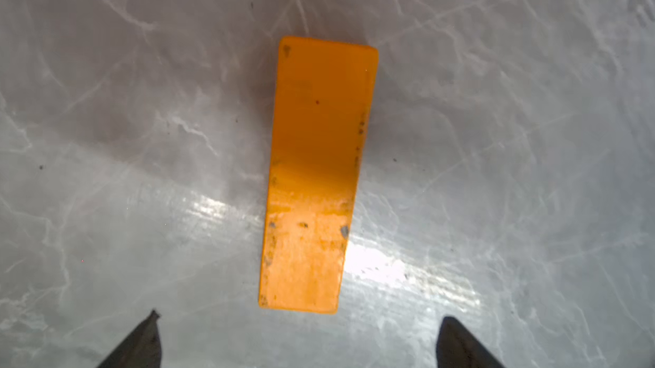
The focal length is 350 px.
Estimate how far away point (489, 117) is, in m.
0.118
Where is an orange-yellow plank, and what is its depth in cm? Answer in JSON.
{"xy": [324, 71], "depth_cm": 10.1}
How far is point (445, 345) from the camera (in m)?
0.093
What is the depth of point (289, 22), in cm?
11.1
